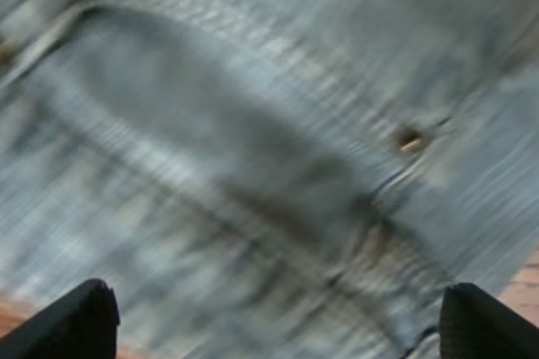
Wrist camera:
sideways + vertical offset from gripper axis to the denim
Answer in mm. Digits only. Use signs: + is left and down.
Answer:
(-21, -24)
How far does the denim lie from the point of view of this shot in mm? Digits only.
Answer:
187
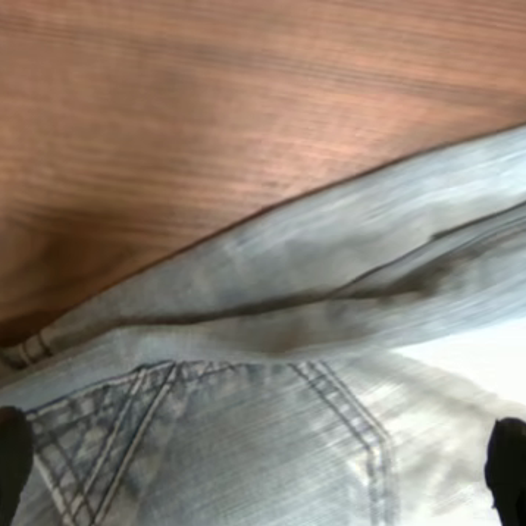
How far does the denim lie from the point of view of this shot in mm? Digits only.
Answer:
223
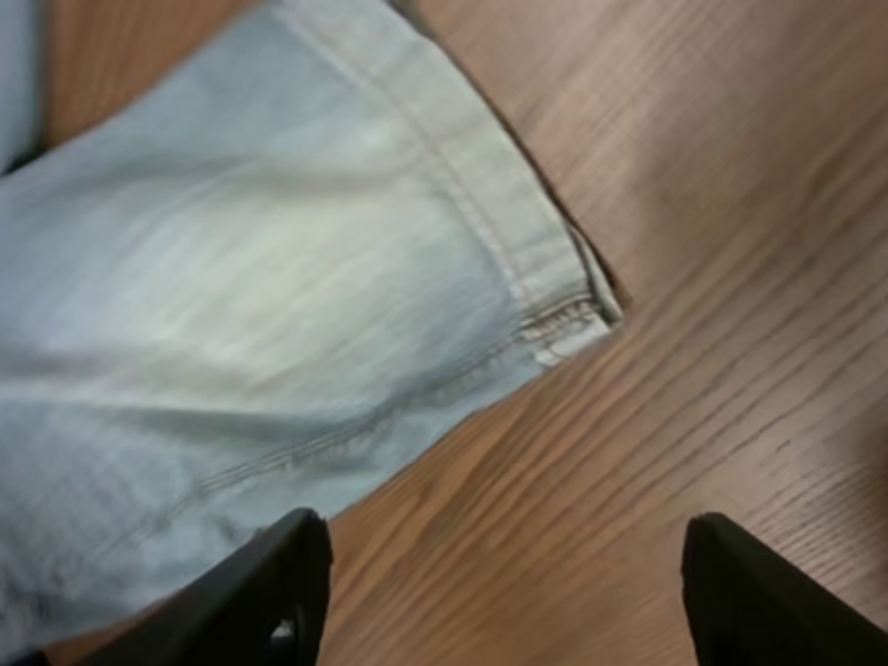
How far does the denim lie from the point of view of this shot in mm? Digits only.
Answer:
322
